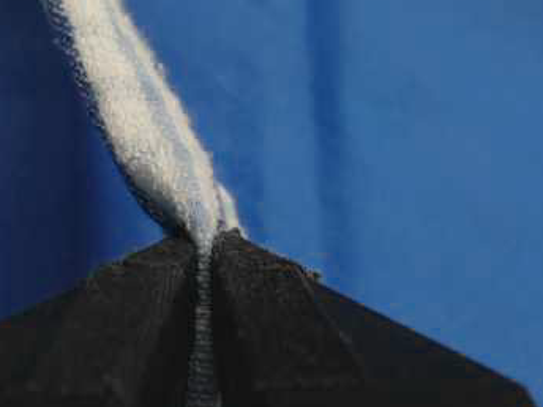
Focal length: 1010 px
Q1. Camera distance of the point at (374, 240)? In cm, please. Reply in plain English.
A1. Relative to the camera, the point at (374, 240) sits at a depth of 31.3cm.

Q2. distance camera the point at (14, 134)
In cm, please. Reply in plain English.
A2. From where the picture was taken, the point at (14, 134) is about 29.9cm away.

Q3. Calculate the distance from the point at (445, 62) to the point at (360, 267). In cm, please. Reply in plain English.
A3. The vector from the point at (445, 62) to the point at (360, 267) has a length of 8.1cm.

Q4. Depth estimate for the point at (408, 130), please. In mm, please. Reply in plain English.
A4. The point at (408, 130) appears at a camera distance of 329mm.

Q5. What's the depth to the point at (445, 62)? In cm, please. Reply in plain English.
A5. The point at (445, 62) is at a depth of 34.3cm.

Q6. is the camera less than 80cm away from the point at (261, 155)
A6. yes

